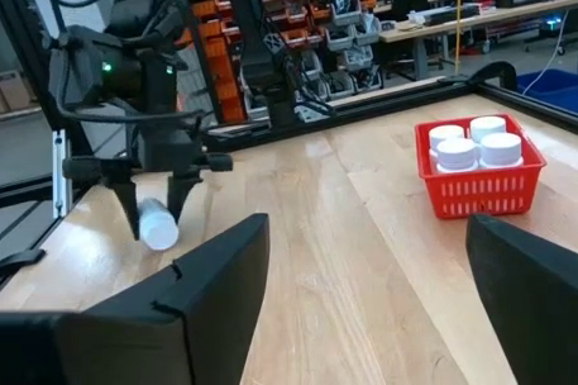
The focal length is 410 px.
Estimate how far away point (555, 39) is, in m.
4.427
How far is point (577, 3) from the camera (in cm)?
244.0
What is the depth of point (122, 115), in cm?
41.2
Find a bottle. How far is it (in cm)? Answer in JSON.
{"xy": [157, 224], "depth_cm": 45.6}
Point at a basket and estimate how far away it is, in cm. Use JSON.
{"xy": [495, 193], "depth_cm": 39.1}
